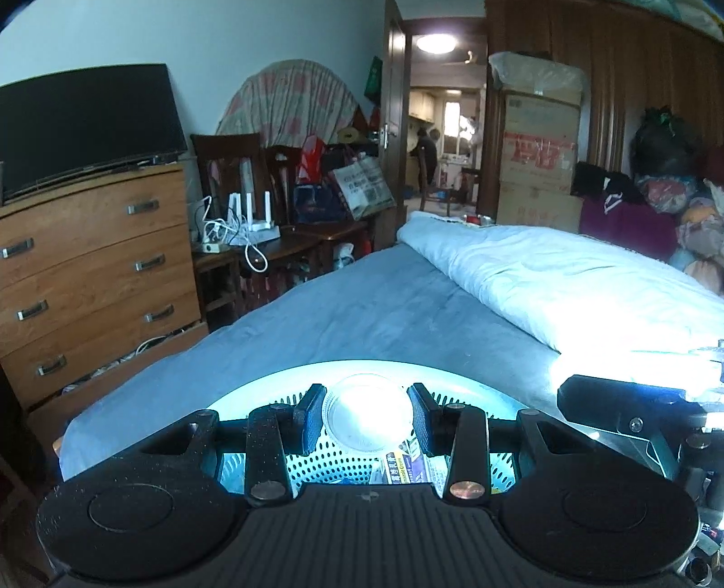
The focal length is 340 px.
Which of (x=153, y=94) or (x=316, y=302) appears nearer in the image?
(x=316, y=302)

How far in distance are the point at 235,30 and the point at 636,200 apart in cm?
223.4

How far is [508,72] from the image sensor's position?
4.473ft

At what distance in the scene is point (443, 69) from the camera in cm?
320.7

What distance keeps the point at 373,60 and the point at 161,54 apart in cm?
185.1

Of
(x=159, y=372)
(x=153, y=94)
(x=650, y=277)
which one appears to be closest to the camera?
(x=159, y=372)

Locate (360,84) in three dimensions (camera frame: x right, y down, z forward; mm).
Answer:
(-83, -1737, 2233)

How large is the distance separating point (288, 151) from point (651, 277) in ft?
6.196

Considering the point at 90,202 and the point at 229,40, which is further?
the point at 229,40

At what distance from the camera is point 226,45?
124.3cm

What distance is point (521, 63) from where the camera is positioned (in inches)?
51.30

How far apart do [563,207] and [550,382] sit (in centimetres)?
126.4

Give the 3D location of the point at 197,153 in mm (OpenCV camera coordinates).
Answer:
(-805, -718, 1310)

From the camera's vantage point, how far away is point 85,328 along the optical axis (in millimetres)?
806

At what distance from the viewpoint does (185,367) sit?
1.633 ft

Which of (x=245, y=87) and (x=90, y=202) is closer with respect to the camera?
(x=90, y=202)

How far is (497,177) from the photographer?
1652 mm

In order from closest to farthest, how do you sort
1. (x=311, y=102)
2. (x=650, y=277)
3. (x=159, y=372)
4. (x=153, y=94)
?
1. (x=159, y=372)
2. (x=650, y=277)
3. (x=153, y=94)
4. (x=311, y=102)

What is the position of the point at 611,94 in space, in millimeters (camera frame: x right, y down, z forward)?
(1453, -1298, 1358)

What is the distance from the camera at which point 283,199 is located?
1824 mm

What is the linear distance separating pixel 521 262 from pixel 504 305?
0.183m

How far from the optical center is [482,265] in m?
0.839

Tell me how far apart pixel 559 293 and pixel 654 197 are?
3.994 ft
